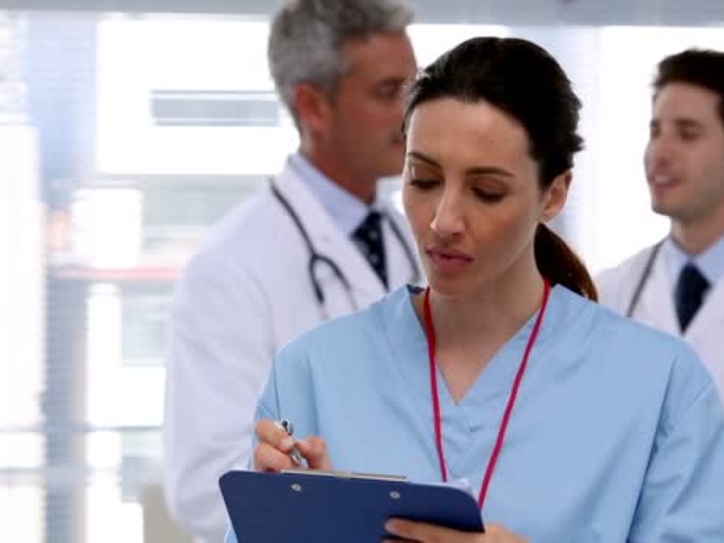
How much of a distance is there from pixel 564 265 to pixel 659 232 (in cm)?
336

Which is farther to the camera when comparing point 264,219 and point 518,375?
point 264,219

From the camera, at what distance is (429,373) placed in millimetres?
2689

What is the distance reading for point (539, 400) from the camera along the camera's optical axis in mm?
2642

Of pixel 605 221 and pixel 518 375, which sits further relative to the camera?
pixel 605 221

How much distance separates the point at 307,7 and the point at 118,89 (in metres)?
1.75

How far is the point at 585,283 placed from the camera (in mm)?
2934

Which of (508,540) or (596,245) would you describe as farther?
(596,245)

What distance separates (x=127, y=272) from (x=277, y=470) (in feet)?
12.0

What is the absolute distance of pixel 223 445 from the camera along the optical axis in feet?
12.7

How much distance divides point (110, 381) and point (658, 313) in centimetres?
178

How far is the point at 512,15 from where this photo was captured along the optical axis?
240 inches

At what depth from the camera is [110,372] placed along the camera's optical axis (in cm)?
598

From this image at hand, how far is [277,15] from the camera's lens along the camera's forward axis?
4389mm

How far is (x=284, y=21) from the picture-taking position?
4.35m

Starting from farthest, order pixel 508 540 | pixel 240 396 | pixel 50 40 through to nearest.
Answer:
pixel 50 40 > pixel 240 396 > pixel 508 540

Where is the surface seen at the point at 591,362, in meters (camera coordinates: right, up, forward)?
(0.22, -0.09, 2.67)

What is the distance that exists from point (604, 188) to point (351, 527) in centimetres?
387

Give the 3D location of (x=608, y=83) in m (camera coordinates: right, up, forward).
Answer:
(0.56, 0.42, 6.21)

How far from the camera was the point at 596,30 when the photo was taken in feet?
20.1

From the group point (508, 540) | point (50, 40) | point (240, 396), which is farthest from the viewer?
point (50, 40)

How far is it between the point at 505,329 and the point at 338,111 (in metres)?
1.58

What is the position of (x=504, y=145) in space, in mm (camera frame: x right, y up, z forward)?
(132, 117, 2552)
